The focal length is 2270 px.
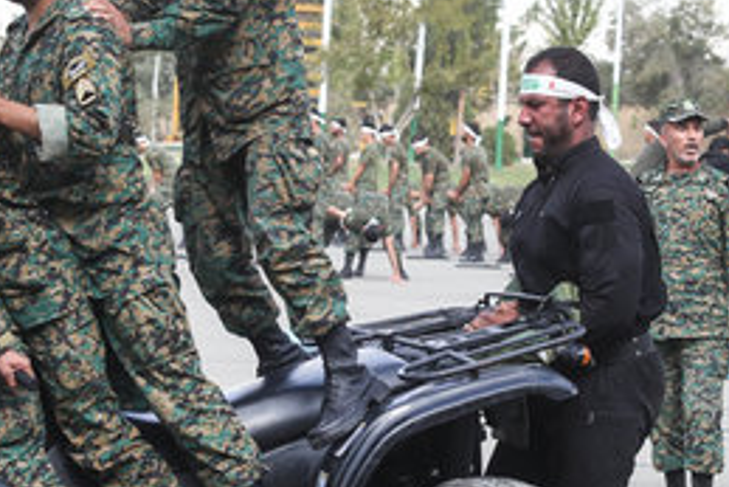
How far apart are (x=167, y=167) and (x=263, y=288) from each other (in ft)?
90.4

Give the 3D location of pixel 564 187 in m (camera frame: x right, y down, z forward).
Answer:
(0.65, -0.18, 7.43)

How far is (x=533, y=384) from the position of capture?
7.01 m

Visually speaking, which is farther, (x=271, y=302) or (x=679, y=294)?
(x=679, y=294)

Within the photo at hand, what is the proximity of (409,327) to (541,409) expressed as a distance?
0.57 metres

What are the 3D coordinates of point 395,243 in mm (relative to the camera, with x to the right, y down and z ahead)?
(446, 0, 32670)

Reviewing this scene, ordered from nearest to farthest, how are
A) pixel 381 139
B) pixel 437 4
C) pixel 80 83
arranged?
pixel 80 83 → pixel 381 139 → pixel 437 4

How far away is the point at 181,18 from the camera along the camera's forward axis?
720cm

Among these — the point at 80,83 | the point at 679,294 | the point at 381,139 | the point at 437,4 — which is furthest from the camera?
the point at 437,4

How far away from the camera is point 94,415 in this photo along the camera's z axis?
6.64 m

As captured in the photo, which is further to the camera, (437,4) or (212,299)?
(437,4)

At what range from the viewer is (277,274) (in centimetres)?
723

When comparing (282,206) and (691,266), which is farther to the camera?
(691,266)

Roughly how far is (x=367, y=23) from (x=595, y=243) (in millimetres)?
57025

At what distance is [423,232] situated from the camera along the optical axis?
41408 millimetres

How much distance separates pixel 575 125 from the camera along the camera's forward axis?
295 inches

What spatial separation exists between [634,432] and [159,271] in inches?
64.5

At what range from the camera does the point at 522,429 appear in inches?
286

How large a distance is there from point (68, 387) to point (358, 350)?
3.75 feet

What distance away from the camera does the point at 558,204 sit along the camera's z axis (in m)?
7.40

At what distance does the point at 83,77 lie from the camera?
6.62 m

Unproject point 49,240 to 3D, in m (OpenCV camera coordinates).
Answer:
(-0.92, -0.01, 6.70)

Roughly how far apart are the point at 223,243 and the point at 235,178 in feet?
0.71
